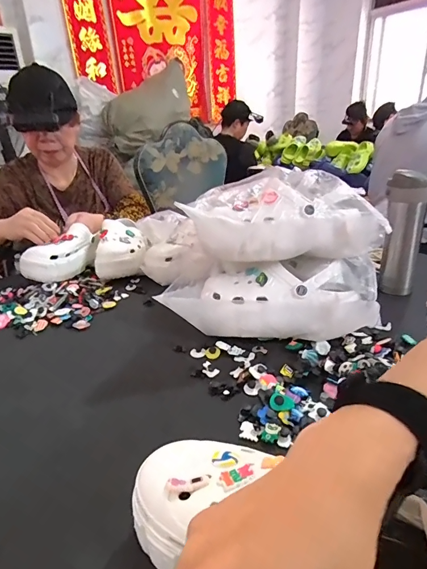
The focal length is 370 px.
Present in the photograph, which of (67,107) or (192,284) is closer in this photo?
(192,284)

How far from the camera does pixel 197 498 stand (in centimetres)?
26.8

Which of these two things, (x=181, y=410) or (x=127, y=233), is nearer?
(x=181, y=410)

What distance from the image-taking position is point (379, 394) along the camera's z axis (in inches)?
8.34

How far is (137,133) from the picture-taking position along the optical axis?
2584 millimetres

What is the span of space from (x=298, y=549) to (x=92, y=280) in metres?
0.72

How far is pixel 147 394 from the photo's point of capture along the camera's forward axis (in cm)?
51.8

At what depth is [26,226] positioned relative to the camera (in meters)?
0.79

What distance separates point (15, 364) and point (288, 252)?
1.553ft

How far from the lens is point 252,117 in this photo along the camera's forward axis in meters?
2.31

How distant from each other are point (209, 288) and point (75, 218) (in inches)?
17.58

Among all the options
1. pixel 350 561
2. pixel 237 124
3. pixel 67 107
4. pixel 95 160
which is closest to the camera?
pixel 350 561

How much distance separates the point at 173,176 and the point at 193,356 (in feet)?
3.78

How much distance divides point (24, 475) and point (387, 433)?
1.423 ft

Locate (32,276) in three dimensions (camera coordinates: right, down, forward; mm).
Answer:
(-376, -16, 770)

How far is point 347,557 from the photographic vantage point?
0.15 m

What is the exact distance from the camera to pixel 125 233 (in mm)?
867

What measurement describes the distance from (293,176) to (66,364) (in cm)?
48.4

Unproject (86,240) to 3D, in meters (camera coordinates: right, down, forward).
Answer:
(-0.294, -0.102, 0.858)

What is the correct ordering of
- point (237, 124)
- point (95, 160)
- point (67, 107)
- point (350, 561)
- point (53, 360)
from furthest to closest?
point (237, 124), point (95, 160), point (67, 107), point (53, 360), point (350, 561)

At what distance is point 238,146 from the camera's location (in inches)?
99.79

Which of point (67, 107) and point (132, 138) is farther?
point (132, 138)

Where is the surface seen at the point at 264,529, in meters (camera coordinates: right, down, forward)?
(0.023, 0.108, 0.163)
